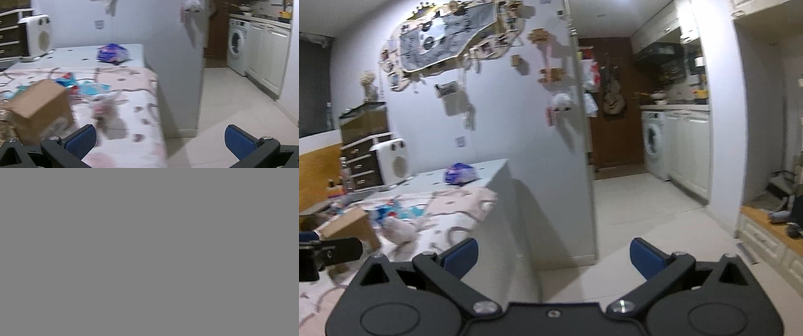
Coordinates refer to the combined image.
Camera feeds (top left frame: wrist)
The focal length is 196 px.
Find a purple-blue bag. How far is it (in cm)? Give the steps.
Position in the image: (112, 53)
Endpoints: (98, 50), (129, 56)
Span in the image = √((129 − 98)² + (56 − 50)²) = 32 px
Real span ≈ 13.9 cm
Depth = focal length × real span ÷ span in the image = 196 × 13.9 ÷ 32 = 85.1 cm
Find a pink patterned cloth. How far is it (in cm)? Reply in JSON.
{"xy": [132, 99], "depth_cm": 48.6}
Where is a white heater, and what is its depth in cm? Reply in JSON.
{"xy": [37, 37], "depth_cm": 85.5}
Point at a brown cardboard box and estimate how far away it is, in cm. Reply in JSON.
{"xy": [41, 110], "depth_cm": 27.8}
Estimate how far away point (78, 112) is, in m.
0.425
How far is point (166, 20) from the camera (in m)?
1.172
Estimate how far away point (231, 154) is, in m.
1.289
